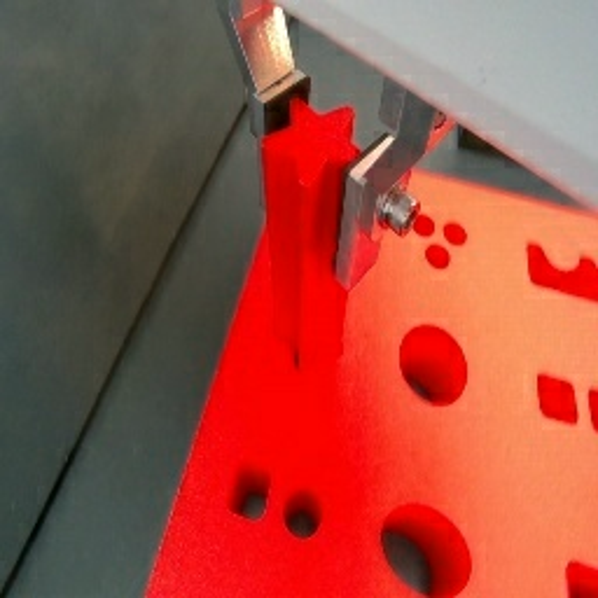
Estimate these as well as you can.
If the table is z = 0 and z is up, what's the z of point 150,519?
0.0 inches

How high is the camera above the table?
8.7 inches

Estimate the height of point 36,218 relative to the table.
2.4 inches

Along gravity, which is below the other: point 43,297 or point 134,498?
Point 134,498

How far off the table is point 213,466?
2.1 inches

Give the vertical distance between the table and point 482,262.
2.1 inches

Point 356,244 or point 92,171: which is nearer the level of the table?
Point 92,171

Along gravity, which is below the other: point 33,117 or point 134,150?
Point 134,150

